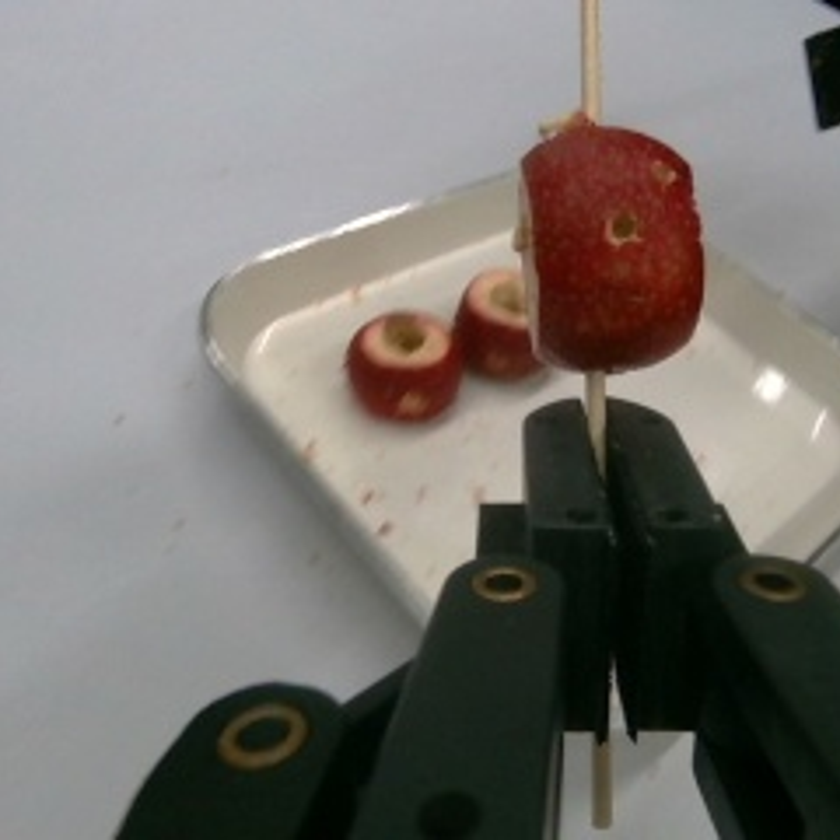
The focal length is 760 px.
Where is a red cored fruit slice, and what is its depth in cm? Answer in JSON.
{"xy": [404, 365], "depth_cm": 18.2}
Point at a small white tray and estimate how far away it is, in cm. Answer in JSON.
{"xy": [785, 411], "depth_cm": 22.4}
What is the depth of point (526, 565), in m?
0.072
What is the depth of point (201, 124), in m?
0.271
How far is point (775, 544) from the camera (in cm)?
19.0
